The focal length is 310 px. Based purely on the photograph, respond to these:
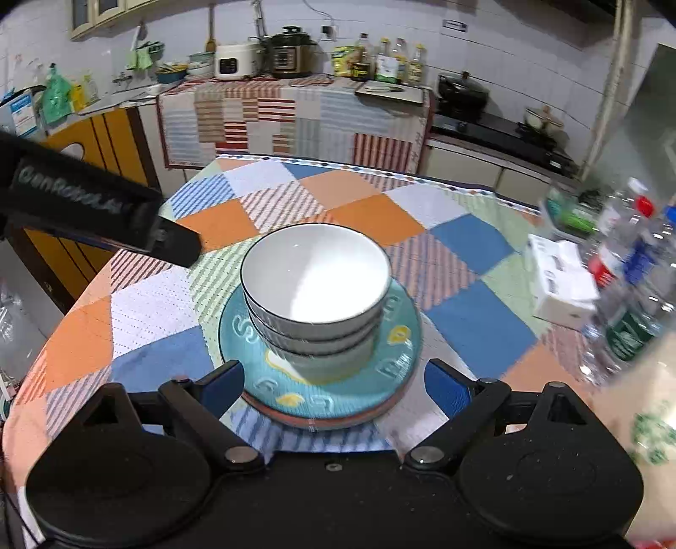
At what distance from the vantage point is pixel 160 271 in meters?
0.411

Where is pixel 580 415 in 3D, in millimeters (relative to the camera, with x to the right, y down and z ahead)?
(70, 35, 63)

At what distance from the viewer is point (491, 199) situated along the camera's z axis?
0.569 m

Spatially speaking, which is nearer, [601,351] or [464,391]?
[464,391]

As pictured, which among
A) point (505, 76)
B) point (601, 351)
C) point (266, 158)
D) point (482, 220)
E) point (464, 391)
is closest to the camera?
point (464, 391)

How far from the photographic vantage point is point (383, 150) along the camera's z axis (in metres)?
1.256

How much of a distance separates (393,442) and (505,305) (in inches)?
9.79

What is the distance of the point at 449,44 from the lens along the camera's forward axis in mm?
1122

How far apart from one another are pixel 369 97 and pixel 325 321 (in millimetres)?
1206

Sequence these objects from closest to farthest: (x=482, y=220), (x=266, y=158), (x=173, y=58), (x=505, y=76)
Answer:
(x=482, y=220)
(x=266, y=158)
(x=505, y=76)
(x=173, y=58)

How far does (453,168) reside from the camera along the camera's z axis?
1.226m

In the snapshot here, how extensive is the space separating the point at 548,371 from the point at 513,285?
147 millimetres

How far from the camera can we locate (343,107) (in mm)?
1152

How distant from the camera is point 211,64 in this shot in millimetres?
1323

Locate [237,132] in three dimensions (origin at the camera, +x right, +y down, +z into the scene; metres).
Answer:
(-0.467, -0.775, 1.335)

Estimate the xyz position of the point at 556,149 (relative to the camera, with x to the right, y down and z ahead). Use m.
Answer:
(1.076, -0.696, 1.125)

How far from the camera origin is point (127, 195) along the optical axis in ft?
0.287

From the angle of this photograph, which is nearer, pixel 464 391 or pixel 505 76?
pixel 464 391

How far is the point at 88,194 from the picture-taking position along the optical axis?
74mm

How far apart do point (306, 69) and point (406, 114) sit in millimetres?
624

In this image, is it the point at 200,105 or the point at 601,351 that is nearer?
the point at 601,351

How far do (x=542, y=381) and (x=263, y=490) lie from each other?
0.379 meters

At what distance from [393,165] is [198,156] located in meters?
1.015
